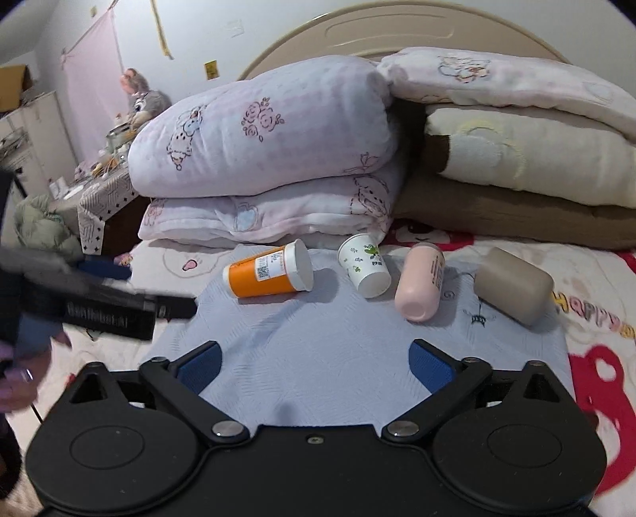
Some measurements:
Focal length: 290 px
Weighing the tan cup at pixel 513,284 against the spot at 412,107 for camera distance, the nearer is the tan cup at pixel 513,284.
By my estimate, the white paper cup at pixel 364,265 is 414 millimetres from the camera.
From the viewpoint of this photo, the spot at 362,381 is 330 millimetres away.
The distance from the camera to the pink cup at pixel 421,280 comes out to 363 millimetres.
The orange cup at pixel 270,275 and the grey mat at pixel 318,358 are 144 millimetres apart.
The estimated distance from the stacked pillows at pixel 262,131 to the spot at 362,381 is 402 millimetres.
